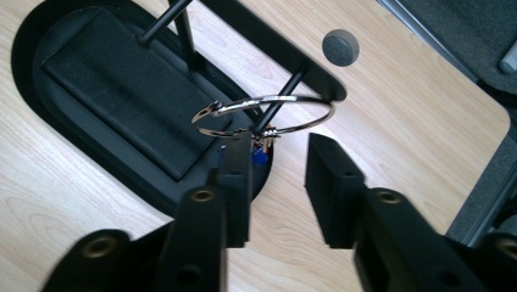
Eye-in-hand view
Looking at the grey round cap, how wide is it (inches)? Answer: 1.9
